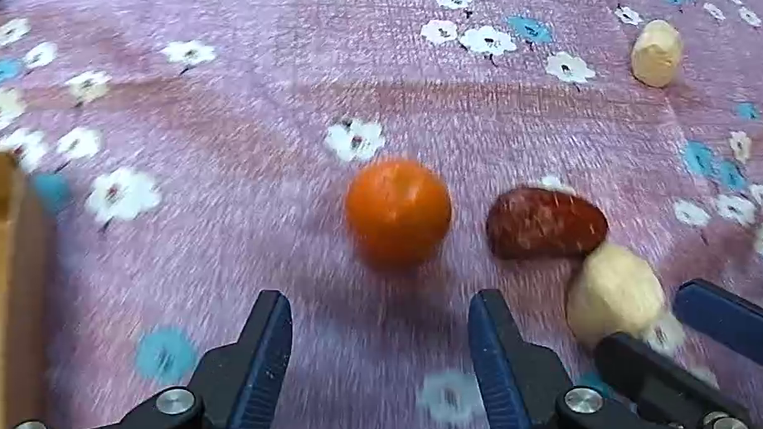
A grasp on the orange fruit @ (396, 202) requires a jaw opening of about 3.3 cm.
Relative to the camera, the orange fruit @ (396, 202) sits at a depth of 15.6 cm.
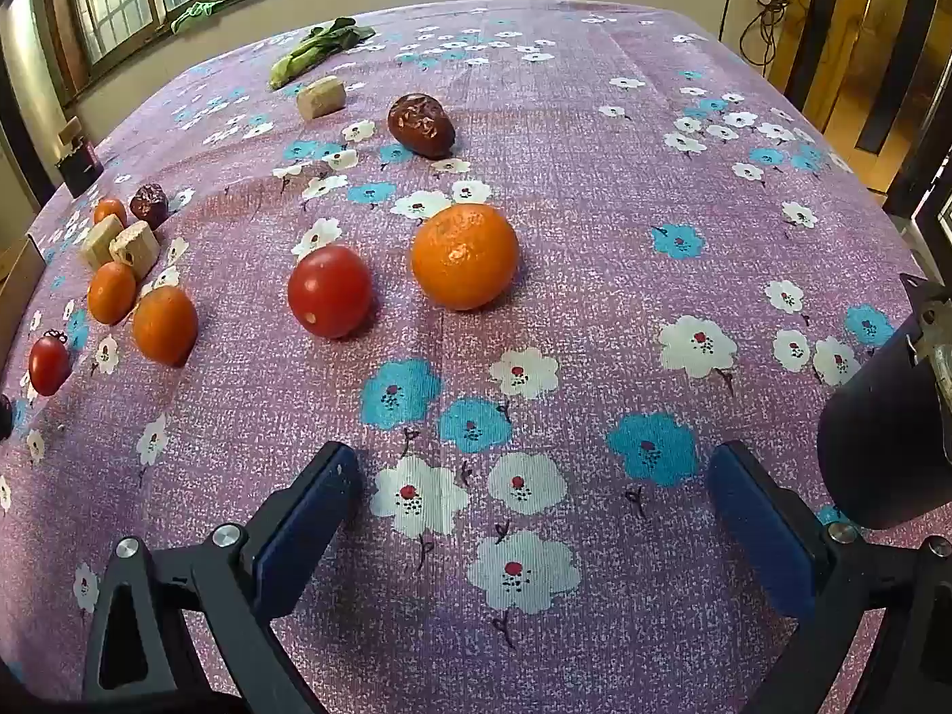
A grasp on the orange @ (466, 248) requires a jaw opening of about 3.5 cm.
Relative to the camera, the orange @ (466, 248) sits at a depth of 12.6 cm.
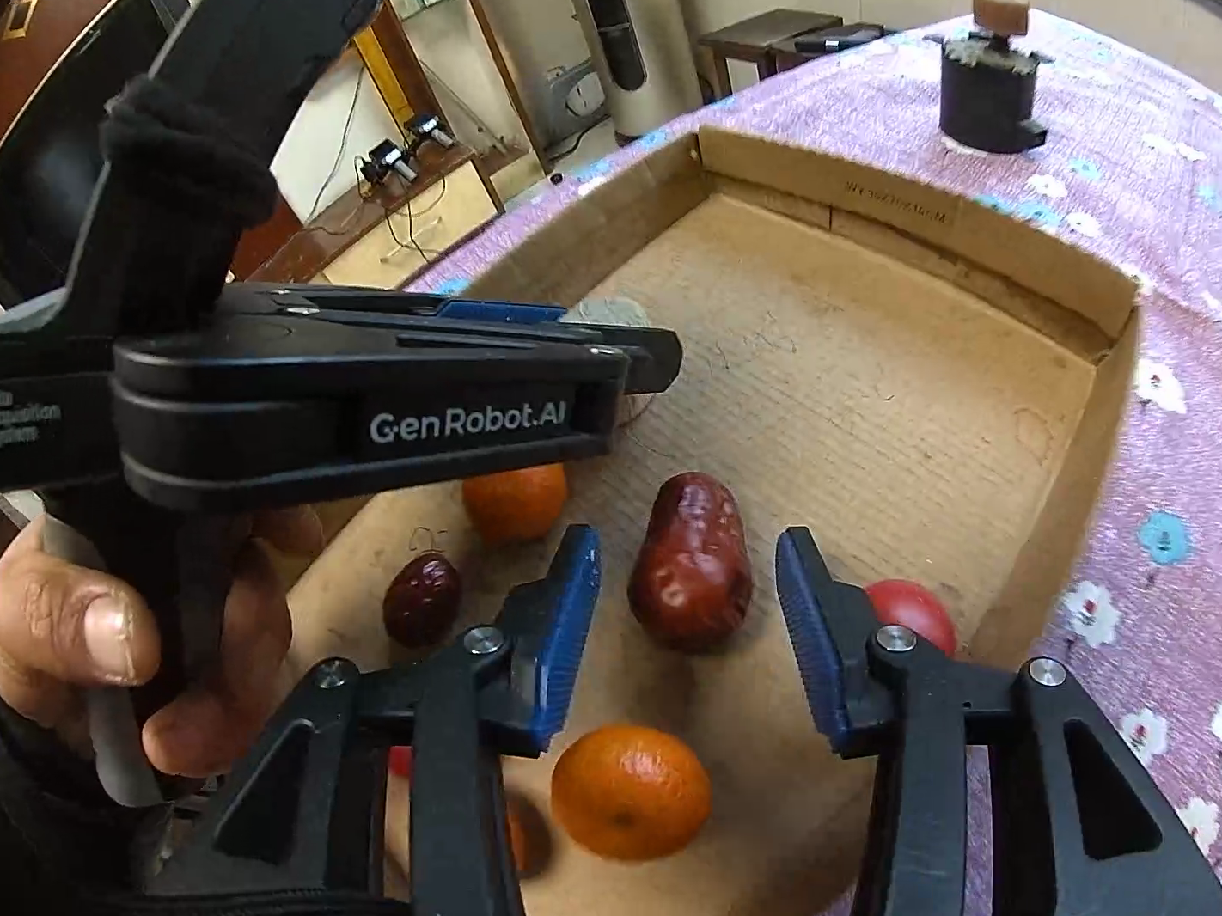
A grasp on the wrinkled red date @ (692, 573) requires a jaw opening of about 2.8 cm.
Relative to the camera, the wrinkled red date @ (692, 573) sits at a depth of 11.6 cm.
